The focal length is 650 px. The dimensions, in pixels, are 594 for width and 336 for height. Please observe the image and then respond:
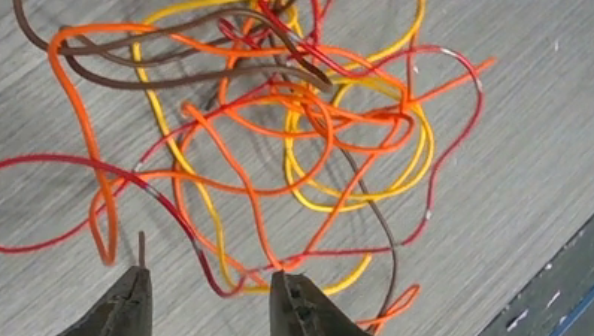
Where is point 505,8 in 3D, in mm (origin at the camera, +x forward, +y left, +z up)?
(289, -88, 68)

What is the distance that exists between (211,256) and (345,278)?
73 mm

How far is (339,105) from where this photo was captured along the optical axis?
245 millimetres

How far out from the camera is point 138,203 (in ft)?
0.67

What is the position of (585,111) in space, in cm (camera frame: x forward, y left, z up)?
(35.9, -15.1, 2.9)

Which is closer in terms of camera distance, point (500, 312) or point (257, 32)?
point (257, 32)

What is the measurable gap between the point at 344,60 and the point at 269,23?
0.157 ft

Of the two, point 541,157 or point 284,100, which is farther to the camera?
point 541,157

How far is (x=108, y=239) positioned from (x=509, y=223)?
22.5 centimetres

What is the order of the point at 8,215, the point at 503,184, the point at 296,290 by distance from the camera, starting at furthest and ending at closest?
the point at 503,184 > the point at 8,215 > the point at 296,290

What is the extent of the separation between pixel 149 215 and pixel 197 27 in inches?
2.44

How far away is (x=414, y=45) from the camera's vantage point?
26.0 cm

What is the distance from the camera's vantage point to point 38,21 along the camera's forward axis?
0.17m

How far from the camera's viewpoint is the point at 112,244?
0.655 feet

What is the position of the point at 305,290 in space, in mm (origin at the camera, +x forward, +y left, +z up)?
(125, -1, -24)

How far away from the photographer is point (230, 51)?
19.6cm

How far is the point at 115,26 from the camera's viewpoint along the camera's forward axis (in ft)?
0.59

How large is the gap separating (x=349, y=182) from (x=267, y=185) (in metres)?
0.04

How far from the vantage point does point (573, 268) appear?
40.9 cm

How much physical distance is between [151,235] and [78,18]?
0.243 ft

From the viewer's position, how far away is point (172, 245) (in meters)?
0.22

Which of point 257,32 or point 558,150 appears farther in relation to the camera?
point 558,150

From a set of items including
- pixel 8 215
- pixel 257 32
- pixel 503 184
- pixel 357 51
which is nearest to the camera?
pixel 8 215
